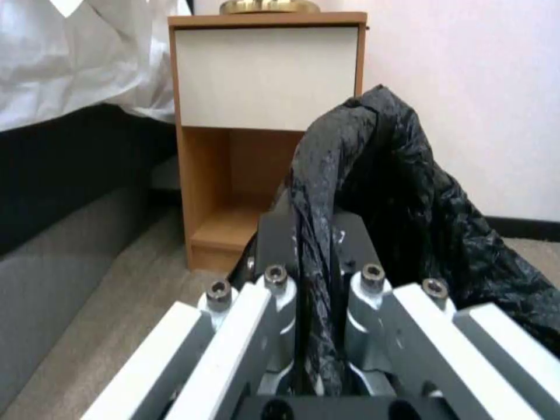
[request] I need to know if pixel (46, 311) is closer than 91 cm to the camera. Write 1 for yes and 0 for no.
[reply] 1
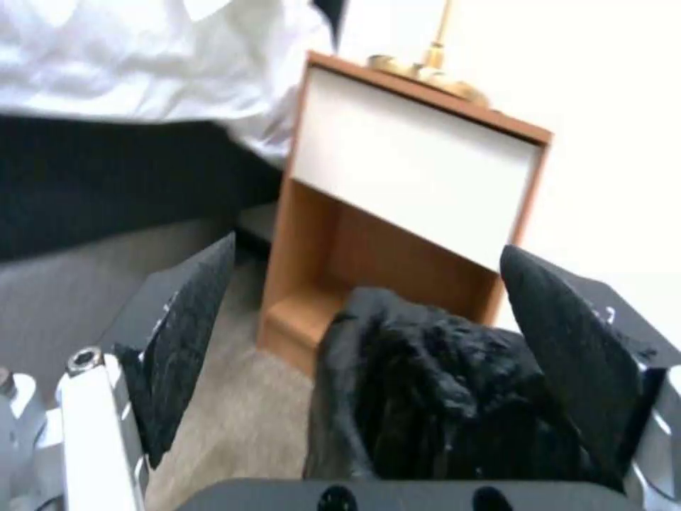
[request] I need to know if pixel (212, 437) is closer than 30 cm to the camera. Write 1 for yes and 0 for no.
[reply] 0
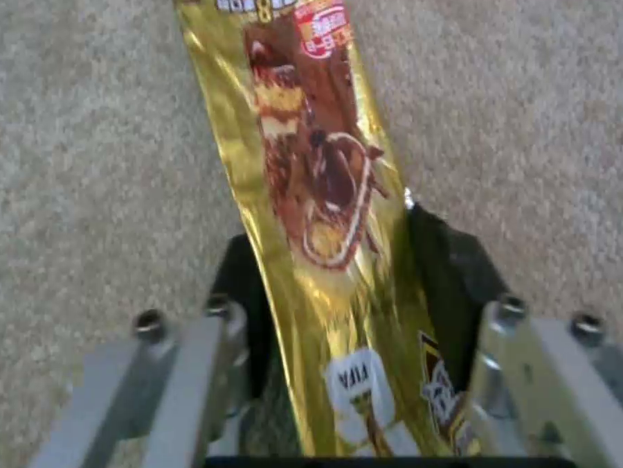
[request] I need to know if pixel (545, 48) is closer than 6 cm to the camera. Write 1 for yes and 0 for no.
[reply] 0
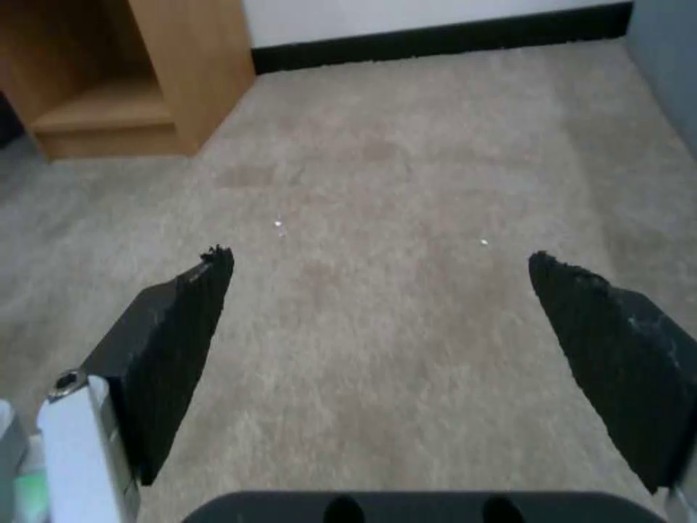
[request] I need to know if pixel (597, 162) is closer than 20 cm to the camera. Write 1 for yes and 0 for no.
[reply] 0
